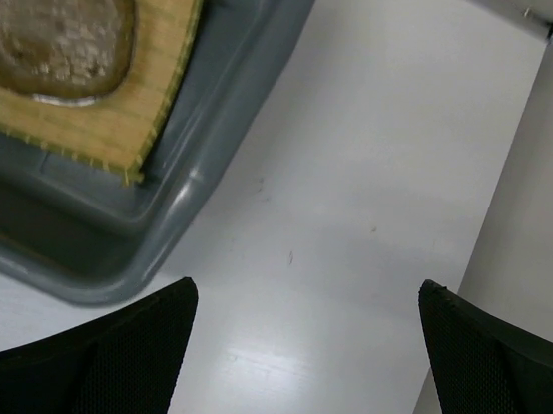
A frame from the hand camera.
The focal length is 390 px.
Input: Looking at the gripper, is the plastic bin seen at (86, 238) off to its left or its right?
Output: left
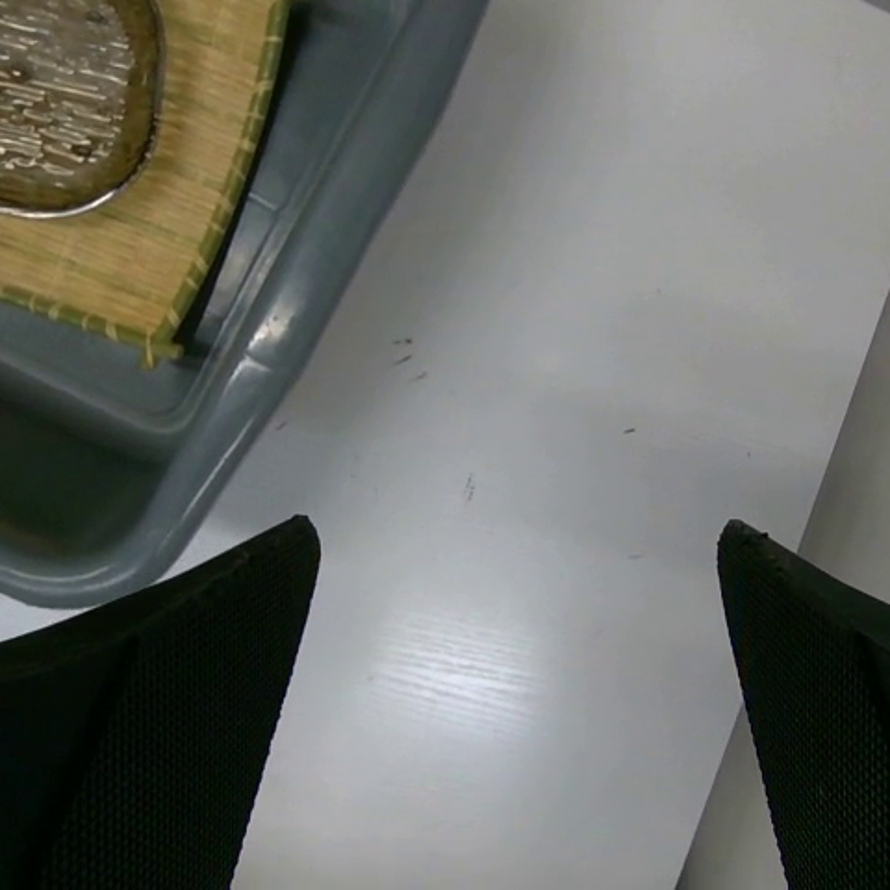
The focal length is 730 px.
Input: Looking at the gripper, is the plastic bin seen at (86, 462) off to its left or its right?
Output: left
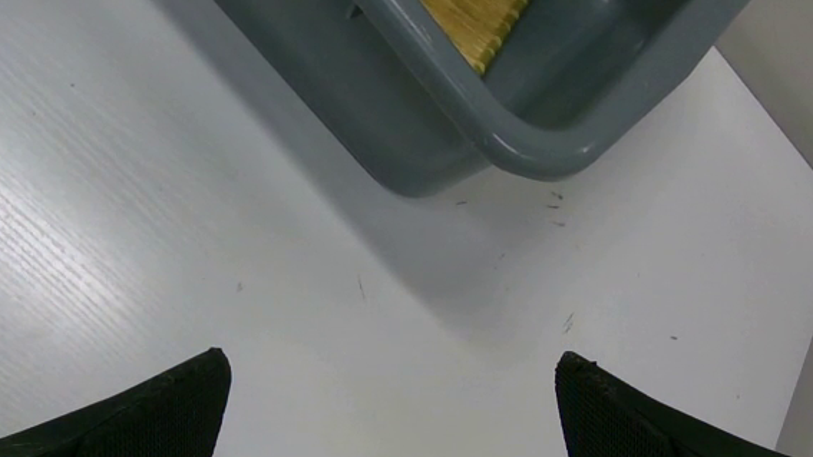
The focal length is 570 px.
Input: Looking at the gripper, is the plastic bin seen at (618, 26) off to its left or its right?
Output: right
